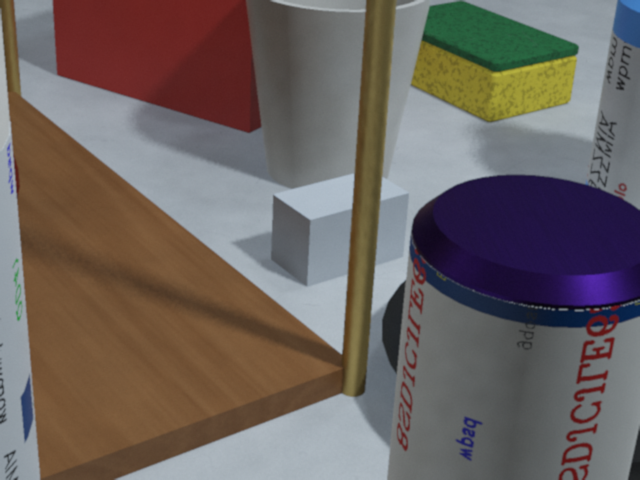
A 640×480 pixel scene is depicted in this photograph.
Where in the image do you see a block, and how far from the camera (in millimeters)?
(326, 227), 462 millimeters

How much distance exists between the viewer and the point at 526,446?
225mm

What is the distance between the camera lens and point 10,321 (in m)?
0.224

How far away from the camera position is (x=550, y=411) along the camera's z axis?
22.1 centimetres

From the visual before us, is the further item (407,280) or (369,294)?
(369,294)

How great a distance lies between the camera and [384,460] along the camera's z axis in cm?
37.3

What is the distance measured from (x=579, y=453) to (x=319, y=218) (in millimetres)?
242

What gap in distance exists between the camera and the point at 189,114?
629 mm

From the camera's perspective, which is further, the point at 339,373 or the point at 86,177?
the point at 86,177

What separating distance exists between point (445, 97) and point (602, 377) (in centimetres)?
45.9

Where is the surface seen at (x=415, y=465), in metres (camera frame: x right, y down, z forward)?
(0.020, 0.048, 0.243)

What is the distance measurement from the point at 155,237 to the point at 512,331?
0.937ft

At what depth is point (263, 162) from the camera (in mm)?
579

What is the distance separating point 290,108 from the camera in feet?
1.728

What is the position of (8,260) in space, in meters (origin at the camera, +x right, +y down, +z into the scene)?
(-0.060, 0.004, 0.219)

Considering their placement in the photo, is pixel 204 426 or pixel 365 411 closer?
pixel 204 426

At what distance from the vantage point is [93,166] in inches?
21.22

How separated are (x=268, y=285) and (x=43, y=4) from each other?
417 mm
